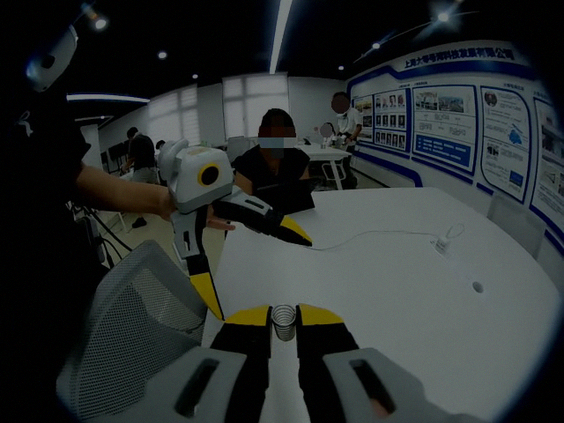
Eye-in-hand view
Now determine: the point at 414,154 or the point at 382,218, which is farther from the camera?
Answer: the point at 414,154
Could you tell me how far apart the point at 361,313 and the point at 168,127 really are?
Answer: 5.35m
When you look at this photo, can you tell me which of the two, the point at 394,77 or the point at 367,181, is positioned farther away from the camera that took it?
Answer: the point at 367,181
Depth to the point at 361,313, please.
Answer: 0.27m
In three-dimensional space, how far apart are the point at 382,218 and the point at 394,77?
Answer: 3.13m
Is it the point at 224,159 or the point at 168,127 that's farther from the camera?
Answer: the point at 168,127
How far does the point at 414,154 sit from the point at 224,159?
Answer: 2.98m
